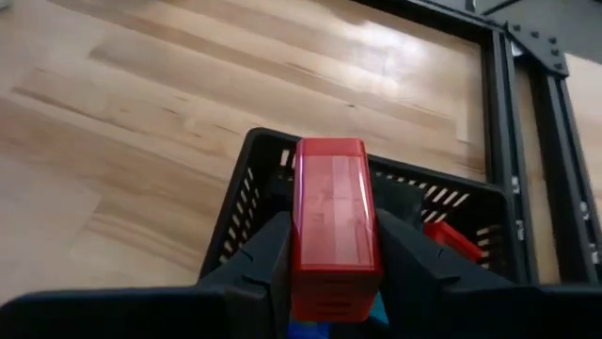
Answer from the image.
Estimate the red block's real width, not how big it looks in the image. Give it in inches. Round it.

about 1 in

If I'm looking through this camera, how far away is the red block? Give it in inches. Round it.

about 4 in

